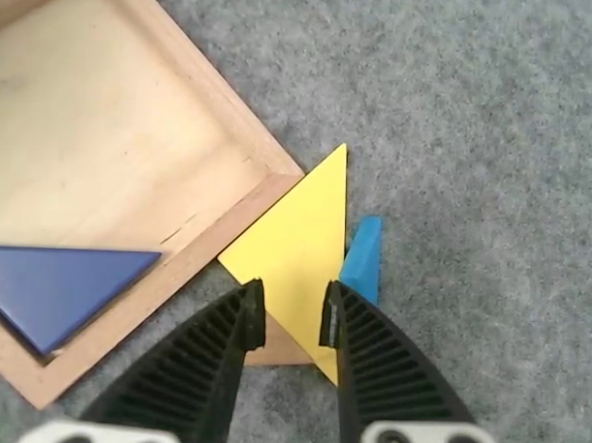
**Question:** How far away from the viewer does the yellow triangle @ (305, 235) sit?
**Answer:** 17.1 centimetres

**Question:** Which is the far one, point (482, 300) or point (75, 299)?
**Answer:** point (482, 300)

**Question:** For point (25, 311) and point (311, 54), whose distance to the camera is larger?
**Answer:** point (311, 54)

**Question:** the depth at point (387, 200)?
**Answer:** 18.9 centimetres

**Question:** Would you say point (210, 95) lies more than 10 centimetres from where the camera is? Yes or no?
**Answer:** yes

**Question:** Estimate the distance from the camera to point (277, 11).
**Answer:** 18.8 centimetres

**Question:** Any idea how far point (482, 300) is from the yellow triangle @ (305, 235)?
**Answer:** 8.8 centimetres

